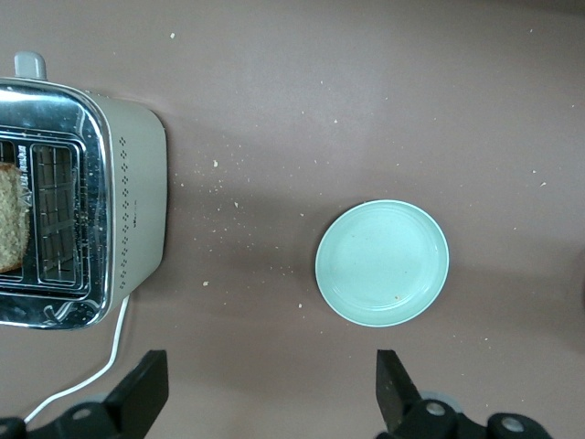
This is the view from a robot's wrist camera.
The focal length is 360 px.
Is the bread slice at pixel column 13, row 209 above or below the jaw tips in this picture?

above

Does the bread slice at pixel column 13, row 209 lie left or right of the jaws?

left

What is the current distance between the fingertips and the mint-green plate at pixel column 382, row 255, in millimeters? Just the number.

399

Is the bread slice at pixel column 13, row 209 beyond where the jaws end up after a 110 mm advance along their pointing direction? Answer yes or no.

yes

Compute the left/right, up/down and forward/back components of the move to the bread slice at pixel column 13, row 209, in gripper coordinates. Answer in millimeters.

left by 262, up by 60, forward by 180

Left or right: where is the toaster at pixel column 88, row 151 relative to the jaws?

left

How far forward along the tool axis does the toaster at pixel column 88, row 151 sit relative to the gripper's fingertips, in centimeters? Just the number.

17.1

